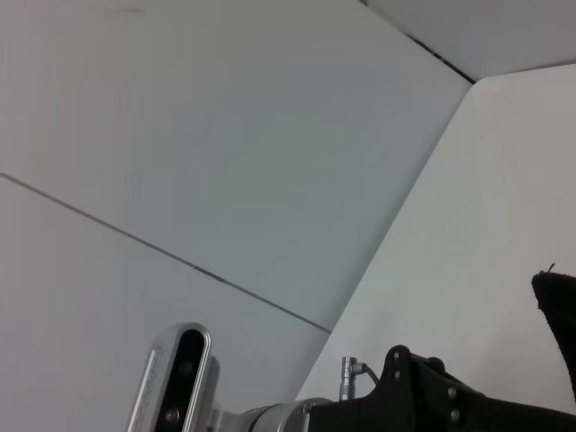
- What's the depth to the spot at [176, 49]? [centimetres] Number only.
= 65.7
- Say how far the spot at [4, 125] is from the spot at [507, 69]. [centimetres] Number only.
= 59.8
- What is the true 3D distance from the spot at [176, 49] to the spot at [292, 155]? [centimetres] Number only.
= 19.1
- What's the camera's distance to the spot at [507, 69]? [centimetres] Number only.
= 67.9
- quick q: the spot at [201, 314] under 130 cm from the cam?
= Yes
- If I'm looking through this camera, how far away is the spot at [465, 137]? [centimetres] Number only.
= 69.7
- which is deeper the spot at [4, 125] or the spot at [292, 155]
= spot at [292, 155]
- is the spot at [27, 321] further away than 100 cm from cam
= No
